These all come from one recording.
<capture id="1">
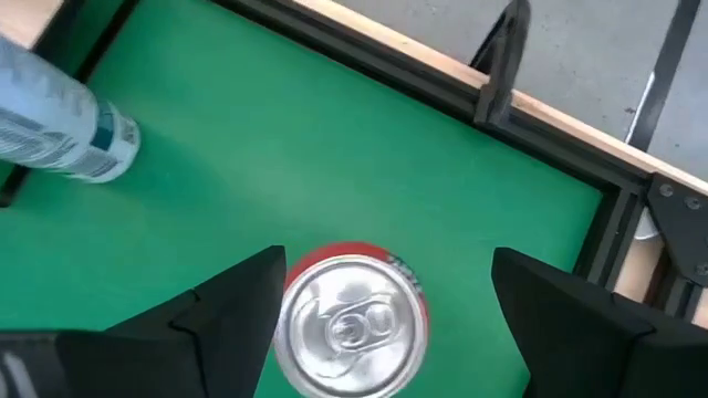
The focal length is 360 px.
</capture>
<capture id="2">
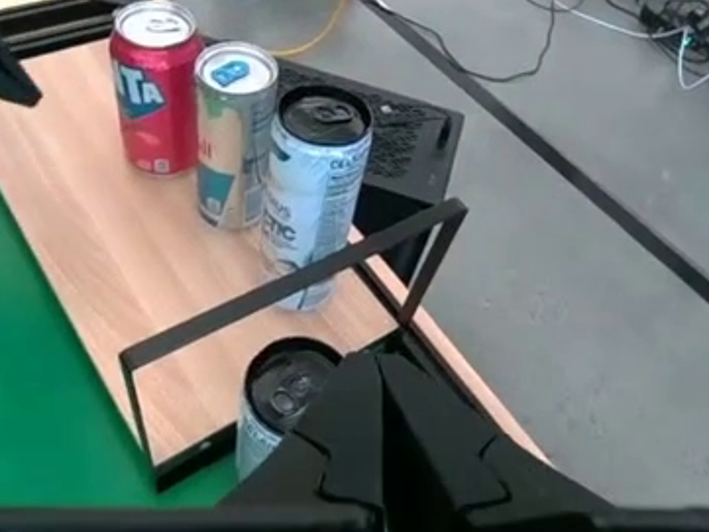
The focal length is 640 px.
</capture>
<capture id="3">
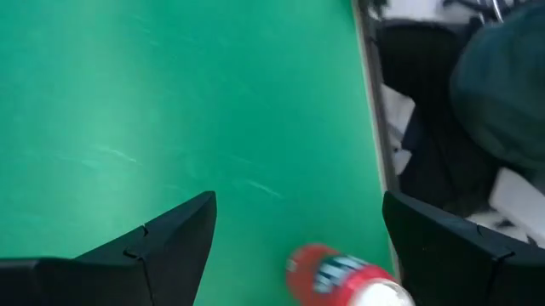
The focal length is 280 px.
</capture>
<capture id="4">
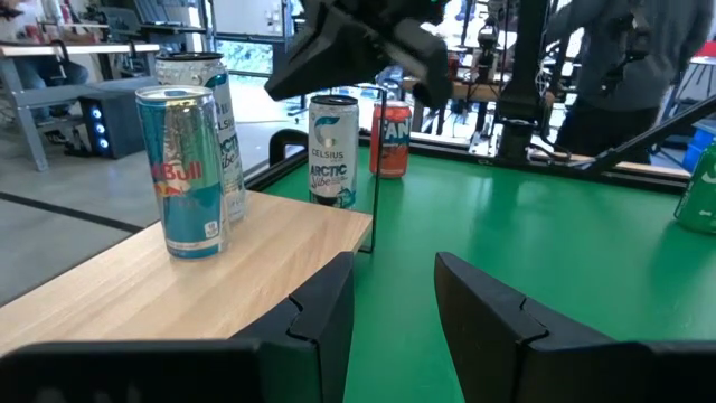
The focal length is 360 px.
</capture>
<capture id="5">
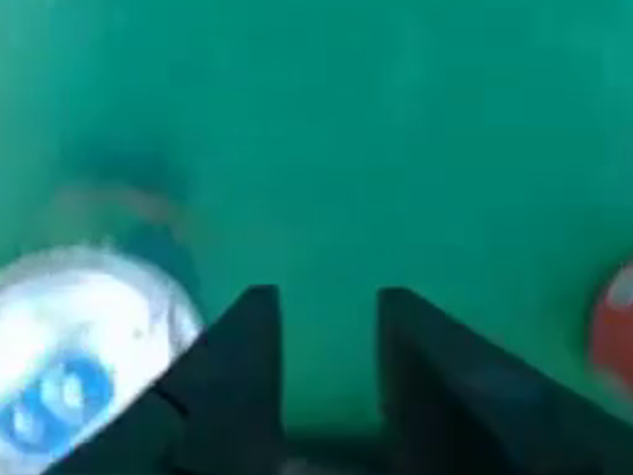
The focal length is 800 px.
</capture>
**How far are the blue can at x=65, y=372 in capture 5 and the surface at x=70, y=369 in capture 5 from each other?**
0.1 cm.

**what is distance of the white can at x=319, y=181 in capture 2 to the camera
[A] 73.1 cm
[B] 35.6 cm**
[B] 35.6 cm

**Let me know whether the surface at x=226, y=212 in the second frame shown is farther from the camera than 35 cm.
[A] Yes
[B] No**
[A] Yes

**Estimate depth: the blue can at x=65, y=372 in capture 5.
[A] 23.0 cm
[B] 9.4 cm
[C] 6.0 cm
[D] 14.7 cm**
[D] 14.7 cm

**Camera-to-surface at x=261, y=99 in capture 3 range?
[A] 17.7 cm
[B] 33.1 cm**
[B] 33.1 cm

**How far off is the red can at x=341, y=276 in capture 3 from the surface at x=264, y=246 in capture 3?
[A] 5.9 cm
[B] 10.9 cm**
[B] 10.9 cm

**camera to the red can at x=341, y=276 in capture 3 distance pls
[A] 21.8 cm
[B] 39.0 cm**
[A] 21.8 cm

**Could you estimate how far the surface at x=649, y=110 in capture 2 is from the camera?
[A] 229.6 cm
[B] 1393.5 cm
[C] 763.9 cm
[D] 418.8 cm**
[A] 229.6 cm

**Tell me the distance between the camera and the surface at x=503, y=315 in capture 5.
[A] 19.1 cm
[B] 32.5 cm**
[B] 32.5 cm

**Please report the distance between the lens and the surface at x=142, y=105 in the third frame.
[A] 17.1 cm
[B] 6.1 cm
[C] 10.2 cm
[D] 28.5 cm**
[D] 28.5 cm

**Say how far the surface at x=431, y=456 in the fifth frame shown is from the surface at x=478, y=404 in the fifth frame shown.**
1.2 cm.

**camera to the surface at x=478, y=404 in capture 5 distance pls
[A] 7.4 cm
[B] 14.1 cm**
[A] 7.4 cm

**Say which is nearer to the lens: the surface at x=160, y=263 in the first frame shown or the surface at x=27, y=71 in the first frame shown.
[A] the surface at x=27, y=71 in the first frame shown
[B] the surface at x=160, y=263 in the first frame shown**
[A] the surface at x=27, y=71 in the first frame shown

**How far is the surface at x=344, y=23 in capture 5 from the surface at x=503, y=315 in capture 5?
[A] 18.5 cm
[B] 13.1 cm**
[B] 13.1 cm

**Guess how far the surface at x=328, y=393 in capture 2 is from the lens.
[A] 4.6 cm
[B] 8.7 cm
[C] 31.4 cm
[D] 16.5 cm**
[B] 8.7 cm

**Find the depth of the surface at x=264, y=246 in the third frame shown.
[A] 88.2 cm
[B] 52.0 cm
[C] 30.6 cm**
[C] 30.6 cm

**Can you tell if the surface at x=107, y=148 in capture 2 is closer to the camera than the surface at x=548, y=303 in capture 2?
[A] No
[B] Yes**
[B] Yes

